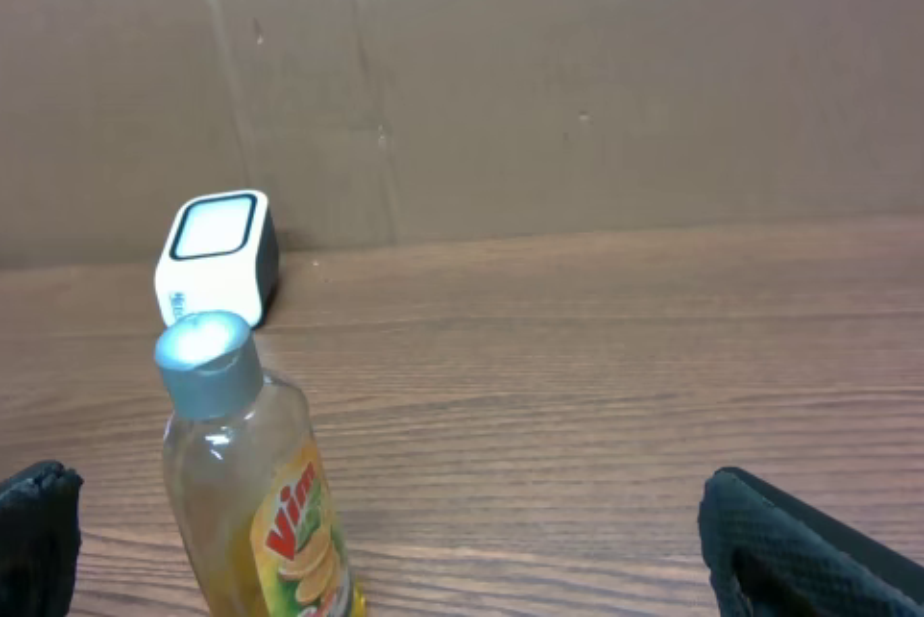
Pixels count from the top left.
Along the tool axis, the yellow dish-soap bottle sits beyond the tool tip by 9 cm.
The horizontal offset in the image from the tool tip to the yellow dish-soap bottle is 6 cm left.
